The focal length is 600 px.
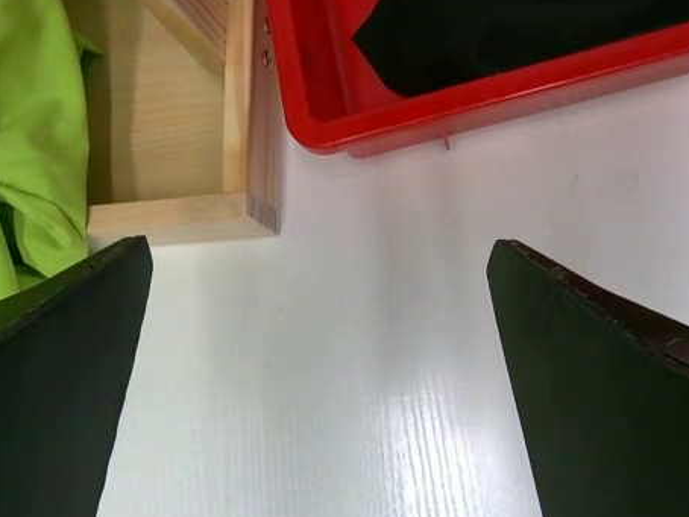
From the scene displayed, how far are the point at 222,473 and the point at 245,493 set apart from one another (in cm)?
1.8

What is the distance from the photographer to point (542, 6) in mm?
297

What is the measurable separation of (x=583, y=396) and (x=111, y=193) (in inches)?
14.64

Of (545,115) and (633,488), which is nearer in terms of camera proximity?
(633,488)

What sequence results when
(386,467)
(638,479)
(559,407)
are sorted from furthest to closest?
(386,467) > (559,407) > (638,479)

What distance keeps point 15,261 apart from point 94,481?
0.272 meters

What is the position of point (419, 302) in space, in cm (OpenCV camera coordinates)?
(4.1, 2.2, 35.1)

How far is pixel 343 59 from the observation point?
1.248 feet

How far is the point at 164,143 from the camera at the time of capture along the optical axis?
40.7cm

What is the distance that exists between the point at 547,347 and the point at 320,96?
23.8cm

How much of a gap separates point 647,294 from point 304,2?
24.9 centimetres

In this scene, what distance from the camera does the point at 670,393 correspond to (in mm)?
80

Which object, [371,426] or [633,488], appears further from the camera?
[371,426]

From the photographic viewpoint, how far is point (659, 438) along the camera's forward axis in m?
0.083

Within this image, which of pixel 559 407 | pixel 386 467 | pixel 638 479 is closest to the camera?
pixel 638 479

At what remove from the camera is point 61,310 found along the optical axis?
10.2 centimetres

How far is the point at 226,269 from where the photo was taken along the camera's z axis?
382mm

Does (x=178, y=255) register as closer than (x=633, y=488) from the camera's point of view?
No

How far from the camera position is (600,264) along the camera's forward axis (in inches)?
13.09

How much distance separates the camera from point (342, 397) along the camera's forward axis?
0.351 meters

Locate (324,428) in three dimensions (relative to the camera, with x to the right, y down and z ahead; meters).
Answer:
(-0.013, 0.094, 0.350)

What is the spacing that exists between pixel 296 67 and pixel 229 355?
17.7 centimetres

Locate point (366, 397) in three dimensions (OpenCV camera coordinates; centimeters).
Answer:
(1.1, 7.6, 34.8)
